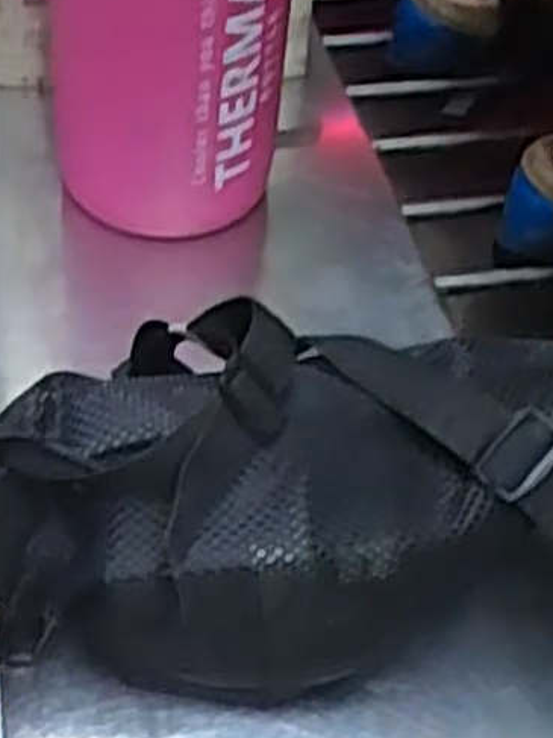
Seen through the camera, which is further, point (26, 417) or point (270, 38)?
point (270, 38)

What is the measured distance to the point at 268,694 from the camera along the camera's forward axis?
1.434 feet

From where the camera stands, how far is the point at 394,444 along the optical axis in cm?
43.3

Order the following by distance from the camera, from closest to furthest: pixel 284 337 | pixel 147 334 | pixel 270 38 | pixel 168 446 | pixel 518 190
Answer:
pixel 168 446
pixel 284 337
pixel 147 334
pixel 270 38
pixel 518 190

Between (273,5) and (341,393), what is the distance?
20.6 cm

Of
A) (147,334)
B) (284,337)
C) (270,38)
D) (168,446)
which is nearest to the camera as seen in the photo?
(168,446)

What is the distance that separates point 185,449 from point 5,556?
0.076 m

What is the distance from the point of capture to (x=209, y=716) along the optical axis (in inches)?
17.24

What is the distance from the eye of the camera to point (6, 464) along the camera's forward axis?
400 mm

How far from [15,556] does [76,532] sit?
0.079ft

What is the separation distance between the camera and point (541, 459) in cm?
40.9

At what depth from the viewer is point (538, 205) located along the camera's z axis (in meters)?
0.685

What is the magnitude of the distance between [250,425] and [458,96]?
0.518 meters

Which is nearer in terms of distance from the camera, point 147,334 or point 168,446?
point 168,446

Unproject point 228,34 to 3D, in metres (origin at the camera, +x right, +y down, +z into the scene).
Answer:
(-0.022, -0.151, 0.536)

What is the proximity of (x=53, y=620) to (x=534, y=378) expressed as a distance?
0.645 ft

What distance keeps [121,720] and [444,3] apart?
555 mm

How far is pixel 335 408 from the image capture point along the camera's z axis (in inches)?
17.56

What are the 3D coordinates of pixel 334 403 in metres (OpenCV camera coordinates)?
(0.021, 0.013, 0.448)

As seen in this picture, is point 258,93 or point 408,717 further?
point 258,93

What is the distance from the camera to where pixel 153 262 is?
0.632 meters

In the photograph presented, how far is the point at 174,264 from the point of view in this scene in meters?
0.635

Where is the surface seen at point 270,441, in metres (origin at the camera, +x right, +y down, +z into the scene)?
(-0.002, 0.025, 0.414)
